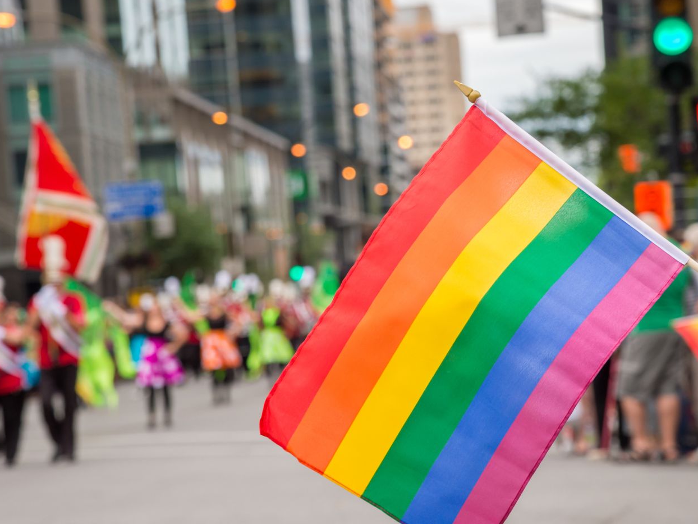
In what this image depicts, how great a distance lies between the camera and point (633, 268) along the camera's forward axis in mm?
3801

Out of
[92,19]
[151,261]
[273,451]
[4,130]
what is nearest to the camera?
[273,451]

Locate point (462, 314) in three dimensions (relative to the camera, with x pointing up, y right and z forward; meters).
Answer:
(-0.15, 0.32, 3.85)

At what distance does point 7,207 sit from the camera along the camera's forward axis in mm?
51250

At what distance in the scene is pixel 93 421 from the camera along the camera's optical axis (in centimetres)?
1957

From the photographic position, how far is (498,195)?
3.91 metres

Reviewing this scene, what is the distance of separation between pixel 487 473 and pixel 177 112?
237 feet

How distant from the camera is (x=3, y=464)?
14.0 m

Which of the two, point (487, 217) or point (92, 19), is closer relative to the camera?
point (487, 217)

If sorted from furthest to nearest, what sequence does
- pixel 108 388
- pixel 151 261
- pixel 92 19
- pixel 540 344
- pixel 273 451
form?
pixel 92 19
pixel 151 261
pixel 108 388
pixel 273 451
pixel 540 344

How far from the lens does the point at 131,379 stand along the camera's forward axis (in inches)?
1292

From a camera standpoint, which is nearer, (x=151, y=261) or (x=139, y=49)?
(x=151, y=261)

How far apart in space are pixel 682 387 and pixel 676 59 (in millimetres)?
2790

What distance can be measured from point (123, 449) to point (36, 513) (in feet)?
15.3

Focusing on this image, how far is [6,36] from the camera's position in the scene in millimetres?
53910

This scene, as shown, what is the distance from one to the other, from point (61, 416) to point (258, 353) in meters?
7.61

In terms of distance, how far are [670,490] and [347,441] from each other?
19.9ft

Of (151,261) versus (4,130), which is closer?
(151,261)

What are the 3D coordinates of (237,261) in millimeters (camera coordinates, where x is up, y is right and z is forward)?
(24, -4859, 58877)

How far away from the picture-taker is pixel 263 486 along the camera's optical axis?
10724mm

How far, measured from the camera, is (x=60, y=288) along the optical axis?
14.3 metres

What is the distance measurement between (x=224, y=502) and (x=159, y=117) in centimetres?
6200

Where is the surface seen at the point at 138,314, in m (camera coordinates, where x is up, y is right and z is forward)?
(-0.74, -2.96, 19.10)
